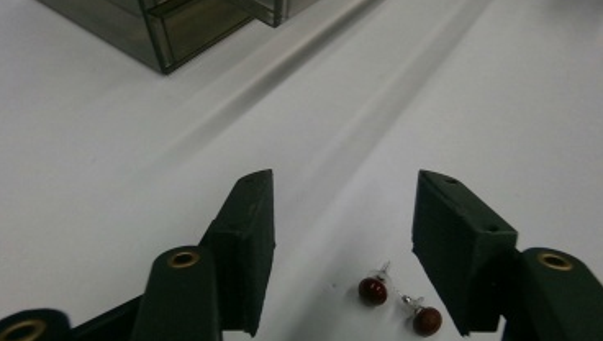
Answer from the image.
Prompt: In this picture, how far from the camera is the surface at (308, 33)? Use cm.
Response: 24.7

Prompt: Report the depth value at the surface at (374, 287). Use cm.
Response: 14.0

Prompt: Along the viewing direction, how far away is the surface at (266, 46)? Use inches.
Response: 9.2

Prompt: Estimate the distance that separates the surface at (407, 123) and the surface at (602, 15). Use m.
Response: 0.230

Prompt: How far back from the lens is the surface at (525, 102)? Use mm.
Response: 217

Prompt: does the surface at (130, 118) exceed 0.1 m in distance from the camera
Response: yes

